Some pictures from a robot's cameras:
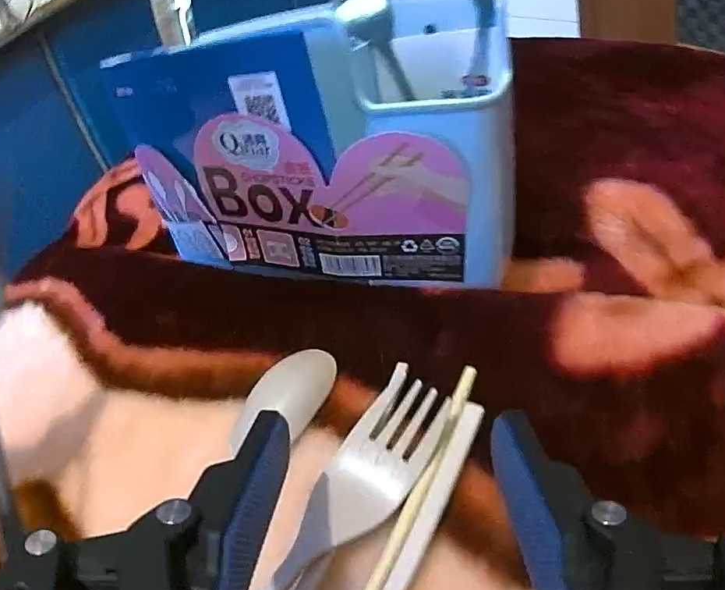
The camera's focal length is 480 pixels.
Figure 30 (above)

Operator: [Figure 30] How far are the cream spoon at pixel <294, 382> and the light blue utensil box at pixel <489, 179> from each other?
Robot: I'd say 10.3 cm.
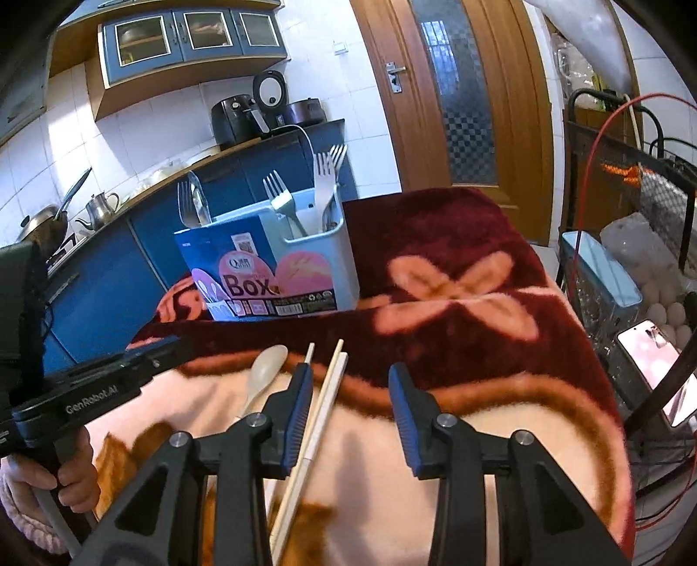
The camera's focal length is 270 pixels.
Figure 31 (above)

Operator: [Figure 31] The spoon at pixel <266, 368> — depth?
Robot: About 21.2 cm.
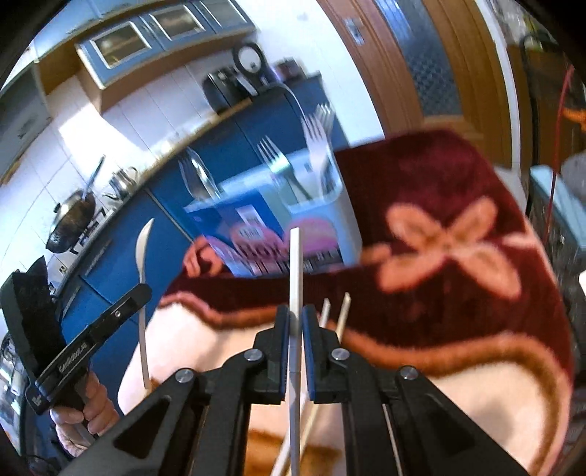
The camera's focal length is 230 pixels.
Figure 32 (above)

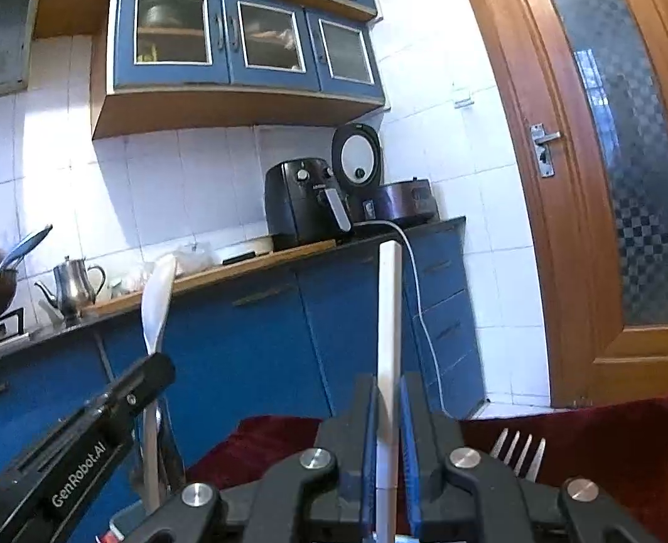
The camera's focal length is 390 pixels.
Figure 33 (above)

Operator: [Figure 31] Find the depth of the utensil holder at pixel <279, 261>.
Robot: That's 22.5 cm.
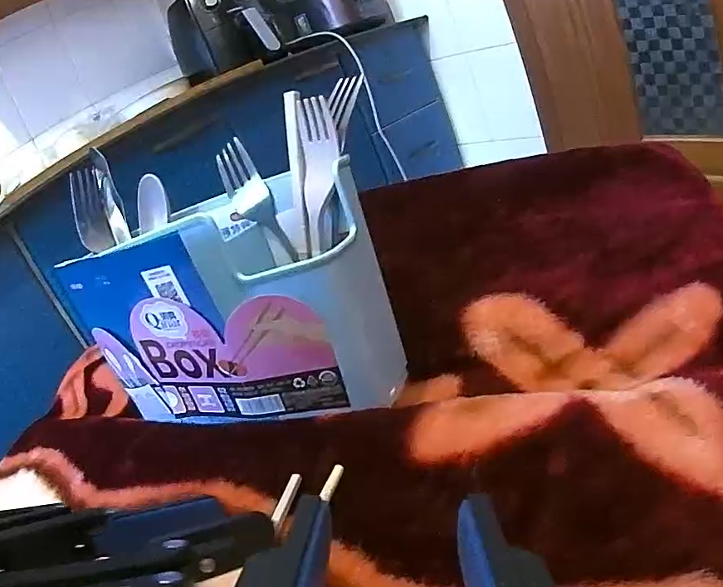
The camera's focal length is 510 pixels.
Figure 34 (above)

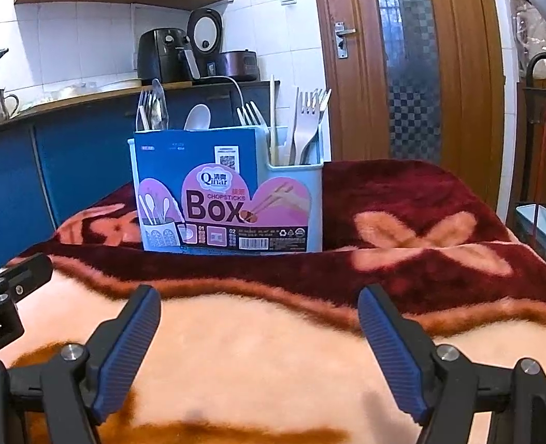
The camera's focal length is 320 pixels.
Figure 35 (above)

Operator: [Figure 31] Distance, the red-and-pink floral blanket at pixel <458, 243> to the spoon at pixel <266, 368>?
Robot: roughly 24.7 cm
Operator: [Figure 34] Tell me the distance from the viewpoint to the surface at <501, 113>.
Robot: Around 143.7 cm.
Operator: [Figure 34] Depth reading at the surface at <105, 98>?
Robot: The surface at <105, 98> sits about 121.4 cm away.
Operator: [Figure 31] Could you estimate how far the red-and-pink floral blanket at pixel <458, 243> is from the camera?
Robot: Somewhere near 29.2 cm.
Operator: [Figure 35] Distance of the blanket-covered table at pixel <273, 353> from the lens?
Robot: Around 17.1 cm.
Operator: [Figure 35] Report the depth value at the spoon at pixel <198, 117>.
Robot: Close to 31.1 cm.
